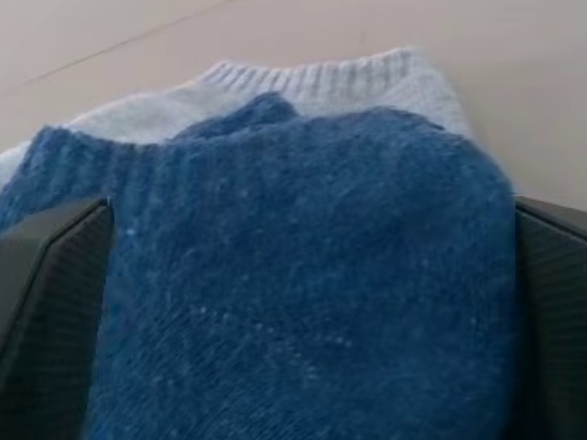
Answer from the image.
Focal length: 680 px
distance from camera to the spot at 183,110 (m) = 0.18
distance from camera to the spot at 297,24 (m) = 0.23
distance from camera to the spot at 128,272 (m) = 0.11
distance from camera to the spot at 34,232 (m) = 0.08
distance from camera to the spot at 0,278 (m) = 0.07
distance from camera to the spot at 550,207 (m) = 0.10
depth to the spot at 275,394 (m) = 0.10
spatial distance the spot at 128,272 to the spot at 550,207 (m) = 0.07
